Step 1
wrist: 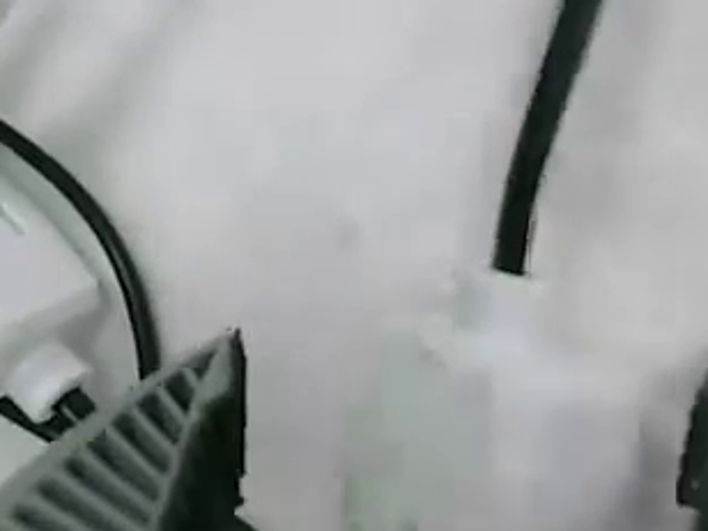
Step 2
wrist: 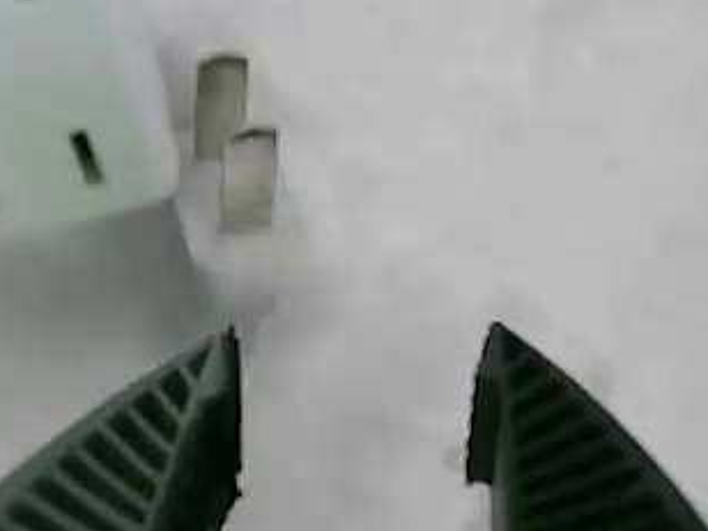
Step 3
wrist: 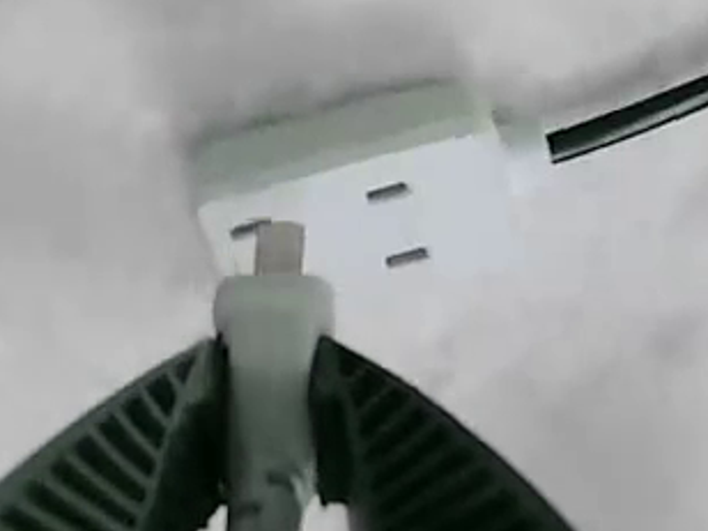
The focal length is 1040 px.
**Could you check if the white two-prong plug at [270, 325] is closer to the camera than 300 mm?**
yes

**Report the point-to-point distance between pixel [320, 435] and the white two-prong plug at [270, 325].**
15 mm

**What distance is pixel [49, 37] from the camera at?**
160 mm

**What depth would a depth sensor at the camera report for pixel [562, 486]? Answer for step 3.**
215 mm

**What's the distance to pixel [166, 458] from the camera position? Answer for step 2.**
107 mm

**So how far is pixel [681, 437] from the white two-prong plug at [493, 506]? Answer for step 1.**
27 mm

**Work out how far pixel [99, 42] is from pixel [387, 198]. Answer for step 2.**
51 mm

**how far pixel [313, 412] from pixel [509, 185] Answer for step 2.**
52 mm

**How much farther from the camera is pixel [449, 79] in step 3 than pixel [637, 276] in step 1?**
35 mm

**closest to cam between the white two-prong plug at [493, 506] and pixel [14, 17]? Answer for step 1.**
the white two-prong plug at [493, 506]

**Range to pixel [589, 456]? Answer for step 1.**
121 mm

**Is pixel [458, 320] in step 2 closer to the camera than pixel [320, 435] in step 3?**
no

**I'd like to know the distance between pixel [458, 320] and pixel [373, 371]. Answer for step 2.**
16 mm

